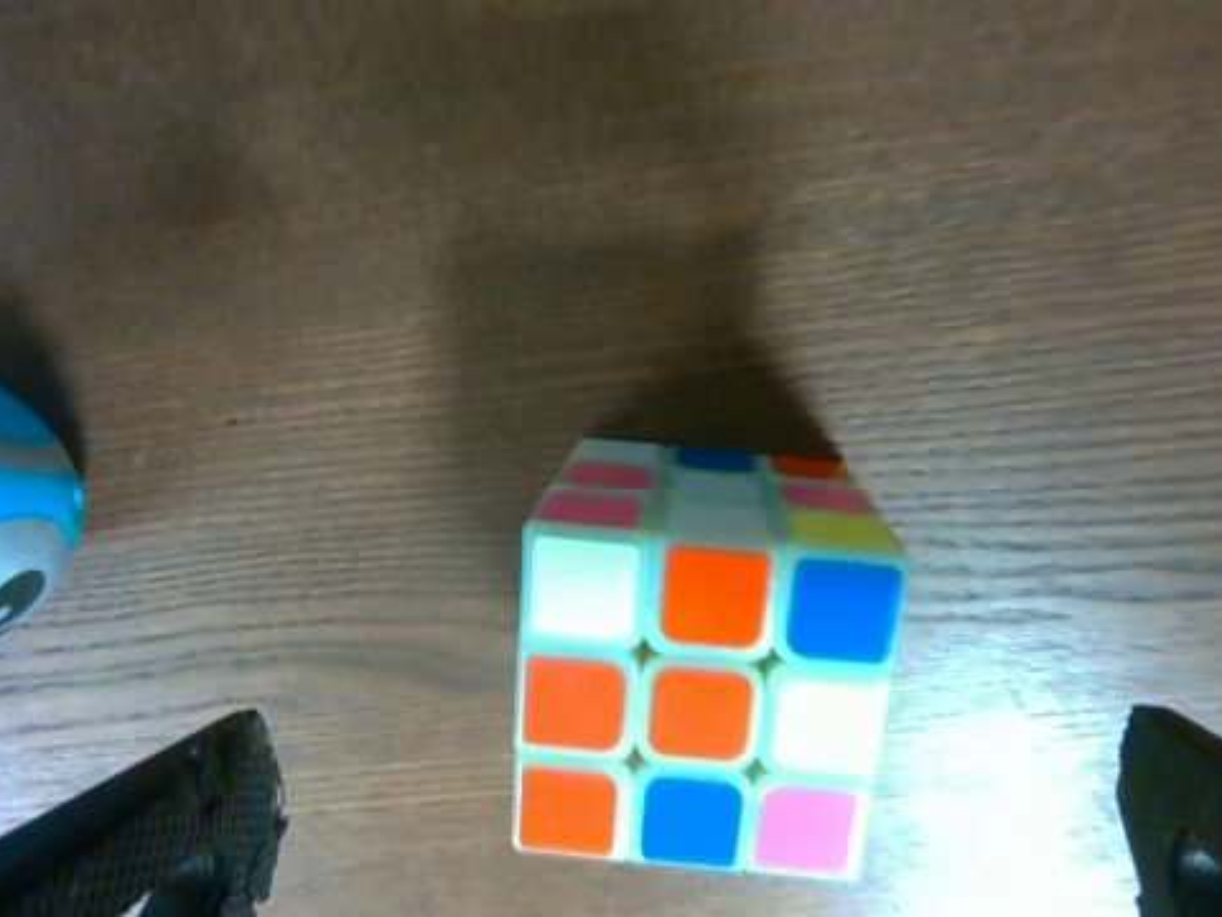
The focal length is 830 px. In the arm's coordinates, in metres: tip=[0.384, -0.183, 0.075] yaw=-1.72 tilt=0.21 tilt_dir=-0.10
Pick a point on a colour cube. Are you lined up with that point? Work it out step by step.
Colour cube: pixel (711, 556)
Spot straight below the gripper: (679, 652)
Offset right in the picture ≈ 0.005 m
Offset up in the picture ≈ 0.015 m
Picture right, in the arm's axes = (cos(yaw), sin(yaw)) = (cos(-1.72), sin(-1.72)) = (-0.149, -0.989)
Picture up, in the arm's axes = (-sin(yaw), cos(yaw)) = (0.989, -0.149)
Move = offset right × picture right + offset up × picture up = 0.005 × (-0.149, -0.989) + 0.015 × (0.989, -0.149) = (0.014, -0.007) m
Target = tip + move = (0.384, -0.183) + (0.014, -0.007) = (0.398, -0.190) m
Distance to move = √(0.014² + (-0.007)²) = 0.016 m
Lined up (within 0.02 m)? 0.016 < 0.02, so yes
